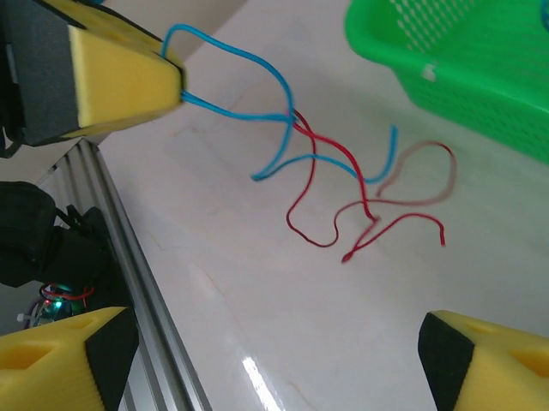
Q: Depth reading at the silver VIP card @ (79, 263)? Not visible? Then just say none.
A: none
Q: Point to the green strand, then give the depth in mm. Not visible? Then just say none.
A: none
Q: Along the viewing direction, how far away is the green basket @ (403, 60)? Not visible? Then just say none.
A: About 212 millimeters
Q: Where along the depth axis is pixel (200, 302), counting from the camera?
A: About 319 millimeters
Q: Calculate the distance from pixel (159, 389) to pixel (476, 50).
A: About 415 millimeters
